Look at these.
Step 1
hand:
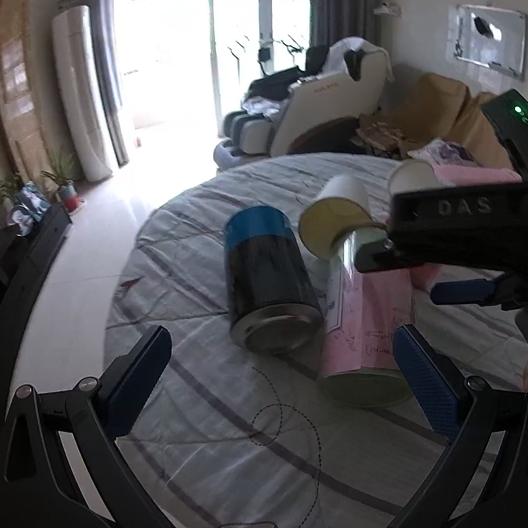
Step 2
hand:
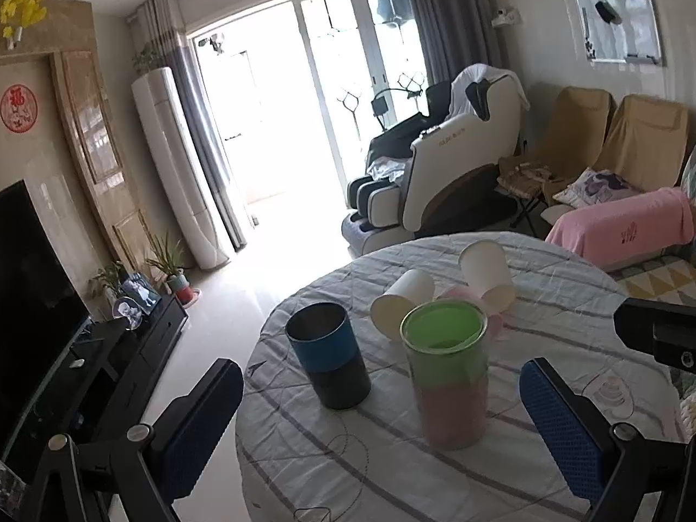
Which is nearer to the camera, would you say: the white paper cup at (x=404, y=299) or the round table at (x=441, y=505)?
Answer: round table
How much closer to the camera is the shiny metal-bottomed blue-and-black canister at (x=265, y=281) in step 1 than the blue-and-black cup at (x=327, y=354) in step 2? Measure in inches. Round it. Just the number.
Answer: 5
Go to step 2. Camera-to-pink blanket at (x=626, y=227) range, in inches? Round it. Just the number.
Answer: 33
